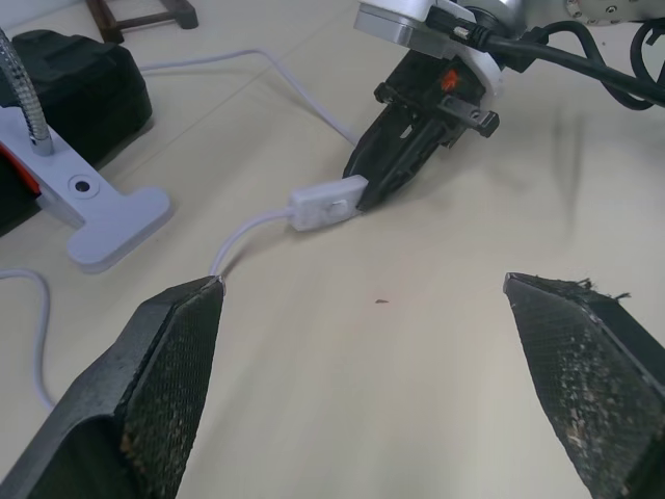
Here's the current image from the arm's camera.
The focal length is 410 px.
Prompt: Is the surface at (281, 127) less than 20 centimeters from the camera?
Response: No.

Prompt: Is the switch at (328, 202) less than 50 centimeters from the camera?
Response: Yes.

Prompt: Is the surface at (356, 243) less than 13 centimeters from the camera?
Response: No.

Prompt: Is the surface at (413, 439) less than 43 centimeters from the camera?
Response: Yes.

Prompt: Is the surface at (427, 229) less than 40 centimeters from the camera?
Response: Yes.

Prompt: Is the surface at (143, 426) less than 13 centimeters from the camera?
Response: Yes.

